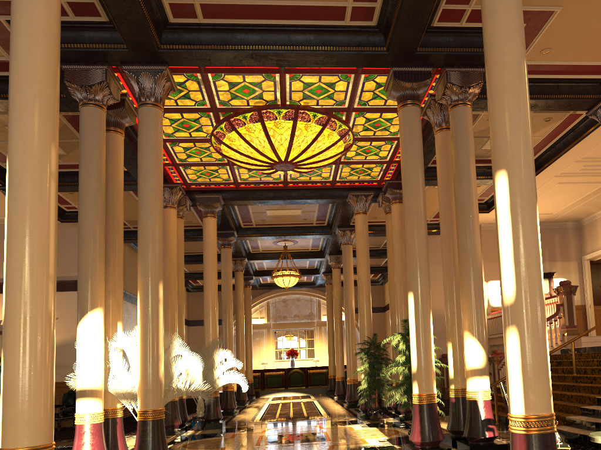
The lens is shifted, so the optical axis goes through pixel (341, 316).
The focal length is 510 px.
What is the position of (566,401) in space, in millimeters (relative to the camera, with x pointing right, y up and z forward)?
(4304, -1623, 9691)

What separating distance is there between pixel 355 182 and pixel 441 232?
5.24m

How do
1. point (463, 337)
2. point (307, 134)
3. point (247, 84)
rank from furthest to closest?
1. point (307, 134)
2. point (247, 84)
3. point (463, 337)

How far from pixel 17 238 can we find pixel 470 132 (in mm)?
6456

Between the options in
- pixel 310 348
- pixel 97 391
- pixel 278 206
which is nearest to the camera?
pixel 97 391

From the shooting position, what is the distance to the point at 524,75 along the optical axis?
437 centimetres

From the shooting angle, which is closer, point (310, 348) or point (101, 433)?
point (101, 433)

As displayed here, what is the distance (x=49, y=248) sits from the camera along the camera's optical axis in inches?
155

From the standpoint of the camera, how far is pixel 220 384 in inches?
485

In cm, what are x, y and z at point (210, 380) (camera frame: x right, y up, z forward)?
(-311, -157, 1233)

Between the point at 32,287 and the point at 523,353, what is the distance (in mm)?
3830

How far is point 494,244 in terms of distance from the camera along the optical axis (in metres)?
18.9

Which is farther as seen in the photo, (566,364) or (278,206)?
(278,206)

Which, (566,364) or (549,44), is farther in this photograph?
(566,364)

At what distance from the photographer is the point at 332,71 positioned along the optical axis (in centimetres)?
827

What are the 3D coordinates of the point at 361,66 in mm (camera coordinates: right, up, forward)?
(268, 3789, 7744)

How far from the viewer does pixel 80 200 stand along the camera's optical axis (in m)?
7.29

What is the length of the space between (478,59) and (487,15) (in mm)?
3544

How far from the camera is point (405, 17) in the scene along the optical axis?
668 cm

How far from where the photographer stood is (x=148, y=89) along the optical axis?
7481 mm

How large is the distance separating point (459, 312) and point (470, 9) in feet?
14.5

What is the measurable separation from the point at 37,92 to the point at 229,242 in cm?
1260

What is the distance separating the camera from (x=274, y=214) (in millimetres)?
15927
